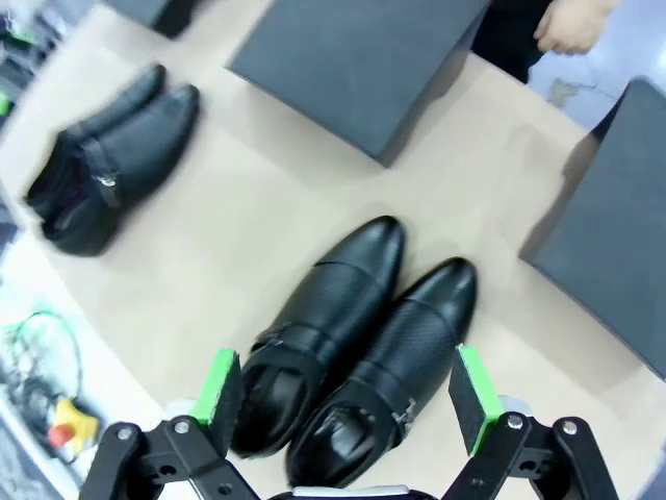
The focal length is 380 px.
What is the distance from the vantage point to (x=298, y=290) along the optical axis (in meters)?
0.357

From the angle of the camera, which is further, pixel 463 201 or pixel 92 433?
pixel 92 433

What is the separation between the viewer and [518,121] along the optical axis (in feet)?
1.283

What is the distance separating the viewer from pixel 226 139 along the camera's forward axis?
0.441 meters

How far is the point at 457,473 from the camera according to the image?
1.114 ft

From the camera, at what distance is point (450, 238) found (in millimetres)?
382

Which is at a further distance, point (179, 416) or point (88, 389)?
point (88, 389)

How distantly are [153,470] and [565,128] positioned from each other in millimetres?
495

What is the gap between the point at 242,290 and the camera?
0.409 metres

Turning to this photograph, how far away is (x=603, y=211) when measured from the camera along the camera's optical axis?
0.929 ft

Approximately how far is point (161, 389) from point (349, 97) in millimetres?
394

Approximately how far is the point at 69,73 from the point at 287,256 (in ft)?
1.905

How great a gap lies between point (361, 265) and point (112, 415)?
1.828ft

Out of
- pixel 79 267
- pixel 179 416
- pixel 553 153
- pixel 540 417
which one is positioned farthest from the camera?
pixel 79 267

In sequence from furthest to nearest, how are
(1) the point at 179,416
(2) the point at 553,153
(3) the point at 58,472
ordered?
(3) the point at 58,472, (2) the point at 553,153, (1) the point at 179,416

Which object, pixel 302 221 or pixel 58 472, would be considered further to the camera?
pixel 58 472

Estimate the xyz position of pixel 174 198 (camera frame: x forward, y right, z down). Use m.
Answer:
(0.441, -0.201, -0.074)

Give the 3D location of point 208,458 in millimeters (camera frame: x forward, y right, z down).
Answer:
(85, -33, 52)

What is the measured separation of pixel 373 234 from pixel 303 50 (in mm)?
209

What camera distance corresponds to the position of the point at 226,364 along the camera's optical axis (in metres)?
0.133

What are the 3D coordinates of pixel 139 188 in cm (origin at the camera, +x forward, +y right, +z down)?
(41.5, -23.8, -8.5)

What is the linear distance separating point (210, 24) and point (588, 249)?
0.581 meters

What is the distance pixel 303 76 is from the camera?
14.10 inches
